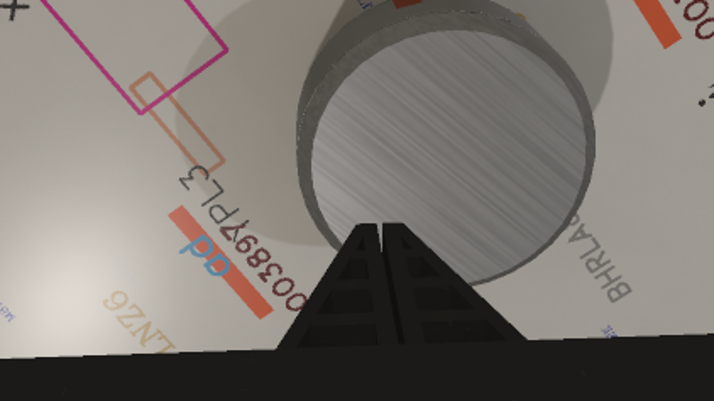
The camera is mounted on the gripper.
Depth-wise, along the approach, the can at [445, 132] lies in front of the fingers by 9 centimetres.
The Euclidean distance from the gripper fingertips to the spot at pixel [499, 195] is 10 centimetres.
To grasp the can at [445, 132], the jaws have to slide right.
